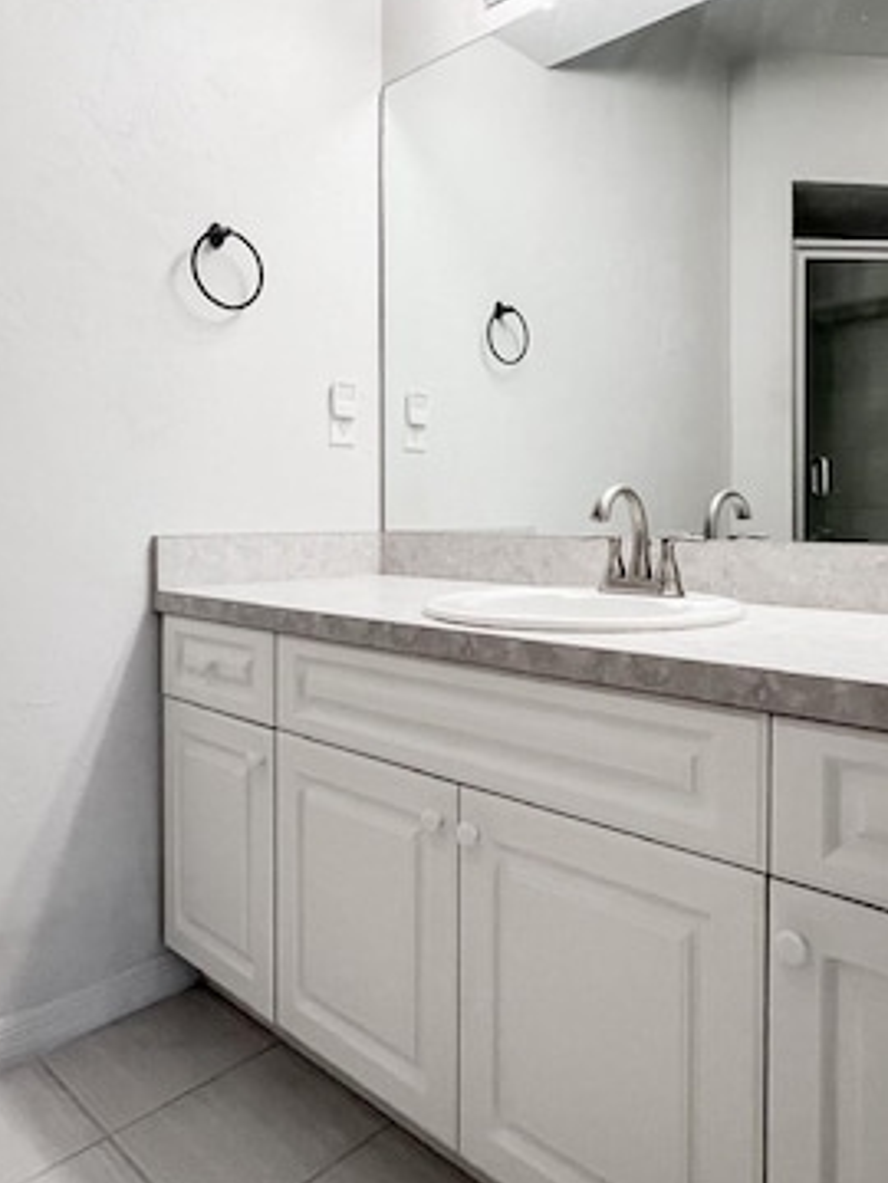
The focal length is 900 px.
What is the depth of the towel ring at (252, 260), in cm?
173.7
